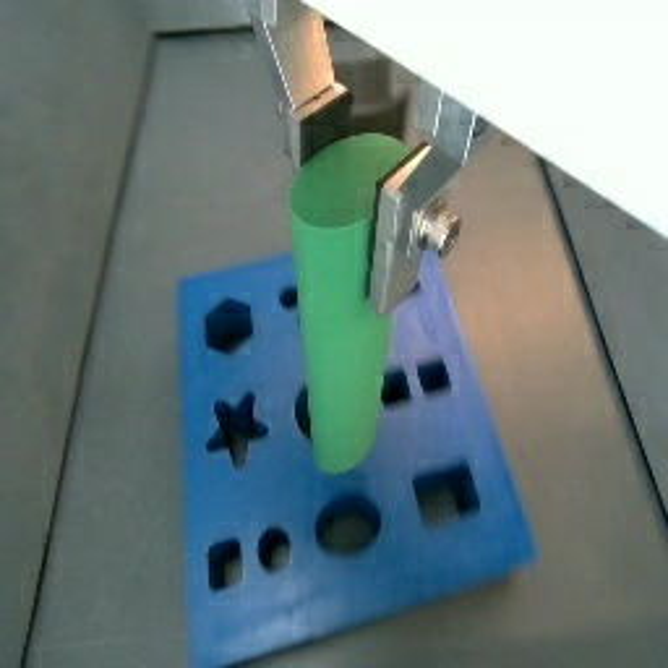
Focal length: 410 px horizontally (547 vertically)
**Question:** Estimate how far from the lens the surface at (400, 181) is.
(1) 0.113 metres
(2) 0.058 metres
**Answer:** (1)

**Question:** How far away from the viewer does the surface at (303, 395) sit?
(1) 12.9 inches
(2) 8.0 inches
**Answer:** (1)

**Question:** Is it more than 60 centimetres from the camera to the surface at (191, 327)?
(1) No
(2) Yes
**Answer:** (1)

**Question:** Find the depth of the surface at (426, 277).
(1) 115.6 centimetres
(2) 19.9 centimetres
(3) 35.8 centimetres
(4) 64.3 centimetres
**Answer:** (3)

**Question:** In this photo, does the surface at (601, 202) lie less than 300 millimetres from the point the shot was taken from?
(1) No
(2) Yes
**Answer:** (1)

